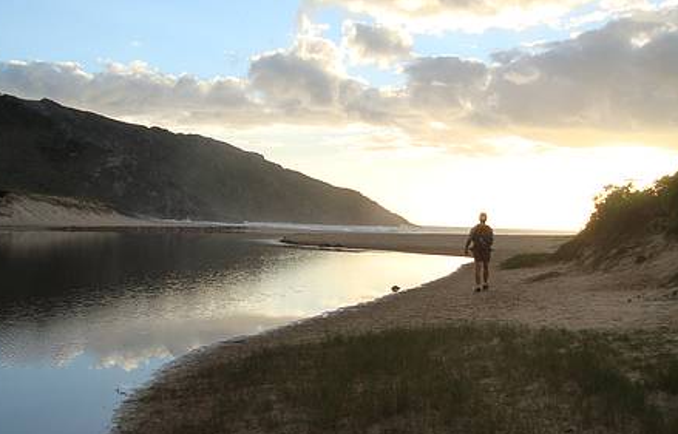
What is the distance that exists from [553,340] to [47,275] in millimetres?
28914

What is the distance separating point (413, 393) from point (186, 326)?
42.0 ft

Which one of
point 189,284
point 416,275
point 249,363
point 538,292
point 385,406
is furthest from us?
point 416,275

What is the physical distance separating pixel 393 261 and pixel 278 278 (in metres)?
18.7

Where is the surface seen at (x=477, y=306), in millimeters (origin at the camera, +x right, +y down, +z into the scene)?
(4393, 2834, 22424)

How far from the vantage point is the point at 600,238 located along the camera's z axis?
3237 cm

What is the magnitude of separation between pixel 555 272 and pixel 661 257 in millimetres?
7186

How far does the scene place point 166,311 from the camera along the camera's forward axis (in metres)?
25.7

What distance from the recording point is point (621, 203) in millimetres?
32286

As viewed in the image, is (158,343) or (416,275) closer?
(158,343)

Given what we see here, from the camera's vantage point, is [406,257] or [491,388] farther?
[406,257]

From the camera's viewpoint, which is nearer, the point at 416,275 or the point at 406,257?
the point at 416,275

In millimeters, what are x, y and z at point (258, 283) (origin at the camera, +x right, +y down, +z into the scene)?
(-3952, 3298, 35632)

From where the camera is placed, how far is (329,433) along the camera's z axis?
9.89 metres

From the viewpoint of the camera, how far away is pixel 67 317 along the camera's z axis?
77.2 ft

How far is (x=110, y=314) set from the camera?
2459 cm

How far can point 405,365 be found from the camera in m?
13.0

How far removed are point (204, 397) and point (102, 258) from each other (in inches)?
1473

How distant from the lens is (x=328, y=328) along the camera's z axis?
20.7 metres

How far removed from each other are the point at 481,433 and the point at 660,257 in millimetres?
18426

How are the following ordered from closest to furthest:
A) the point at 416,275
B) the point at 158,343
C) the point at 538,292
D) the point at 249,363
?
1. the point at 249,363
2. the point at 158,343
3. the point at 538,292
4. the point at 416,275

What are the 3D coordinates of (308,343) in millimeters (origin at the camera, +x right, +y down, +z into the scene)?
(-742, 3072, 17350)

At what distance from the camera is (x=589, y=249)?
3244cm
